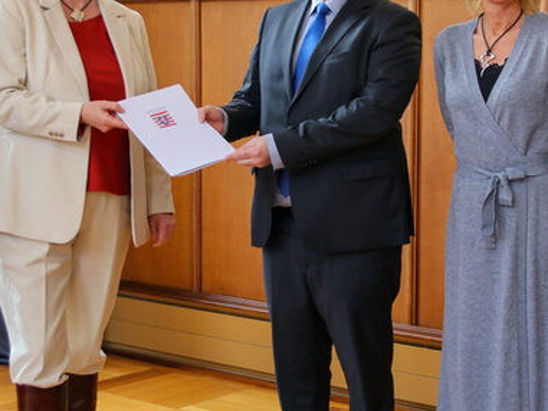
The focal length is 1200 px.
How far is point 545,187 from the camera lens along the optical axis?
2.97 metres

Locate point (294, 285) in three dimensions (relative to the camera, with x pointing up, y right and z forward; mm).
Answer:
(-219, 56, 3314)

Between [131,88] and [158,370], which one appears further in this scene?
[158,370]

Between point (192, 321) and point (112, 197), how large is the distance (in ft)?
7.18

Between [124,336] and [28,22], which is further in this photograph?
[124,336]

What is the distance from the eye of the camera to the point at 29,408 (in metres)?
3.23

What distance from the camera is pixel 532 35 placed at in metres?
2.96

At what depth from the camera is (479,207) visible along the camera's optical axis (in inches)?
118

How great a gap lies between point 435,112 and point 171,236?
1.55 metres

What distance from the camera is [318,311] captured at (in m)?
3.33

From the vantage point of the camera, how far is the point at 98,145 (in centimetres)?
320

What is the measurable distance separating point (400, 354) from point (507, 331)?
1750mm

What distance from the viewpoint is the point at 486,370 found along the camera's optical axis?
3026 millimetres

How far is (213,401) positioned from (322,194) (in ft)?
6.17

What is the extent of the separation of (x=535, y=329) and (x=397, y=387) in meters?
1.81

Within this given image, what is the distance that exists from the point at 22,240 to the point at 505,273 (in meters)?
1.25

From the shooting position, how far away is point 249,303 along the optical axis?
17.1 feet

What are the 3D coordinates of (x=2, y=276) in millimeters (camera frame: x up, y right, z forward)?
(-186, -714, 3193)

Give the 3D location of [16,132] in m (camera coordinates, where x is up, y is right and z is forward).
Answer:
(0.19, -0.67, 3.15)

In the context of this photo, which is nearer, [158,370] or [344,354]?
[344,354]

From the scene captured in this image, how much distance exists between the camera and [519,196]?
2969mm
